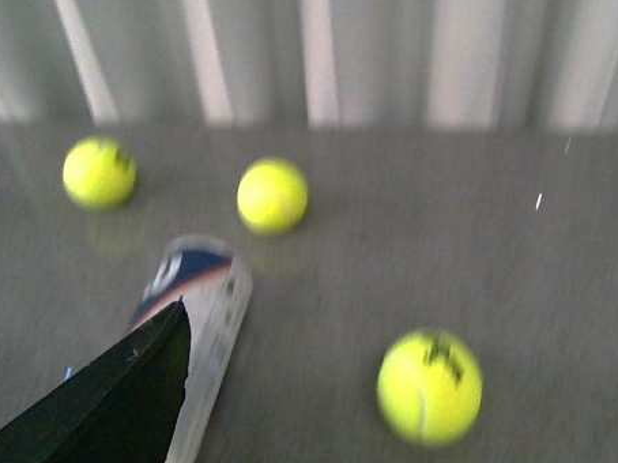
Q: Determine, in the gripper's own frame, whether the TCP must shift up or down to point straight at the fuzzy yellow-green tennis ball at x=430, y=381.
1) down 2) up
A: 1) down
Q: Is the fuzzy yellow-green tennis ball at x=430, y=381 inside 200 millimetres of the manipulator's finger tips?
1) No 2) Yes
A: 1) No
